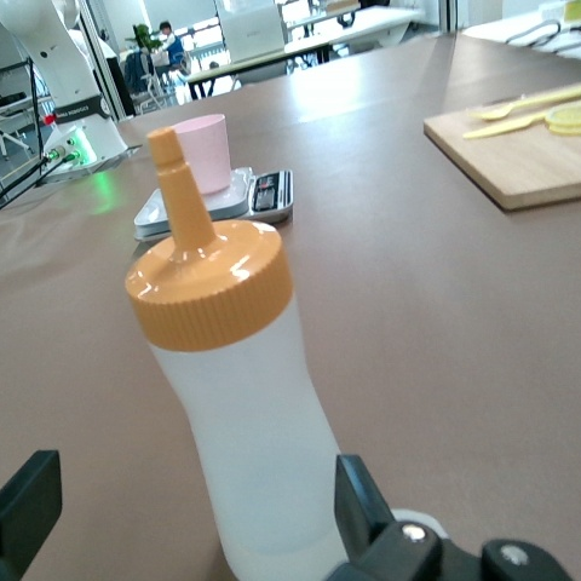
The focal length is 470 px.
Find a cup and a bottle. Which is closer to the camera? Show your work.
Cup: at (201, 136), depth ~ 54.9 cm
Bottle: at (210, 291), depth ~ 13.1 cm
Compare the depths: 13.1 < 54.9
Closer to the camera: bottle
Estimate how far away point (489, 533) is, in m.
0.206
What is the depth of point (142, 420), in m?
0.327
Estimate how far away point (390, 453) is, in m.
0.254
